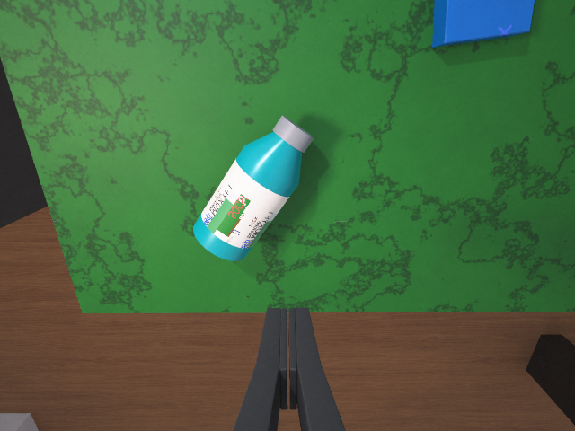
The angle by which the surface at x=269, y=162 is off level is 32°.
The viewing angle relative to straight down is 22°.
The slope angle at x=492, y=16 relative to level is 0°.
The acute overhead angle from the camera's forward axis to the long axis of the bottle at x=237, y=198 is 37°.
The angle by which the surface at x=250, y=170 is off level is 31°.
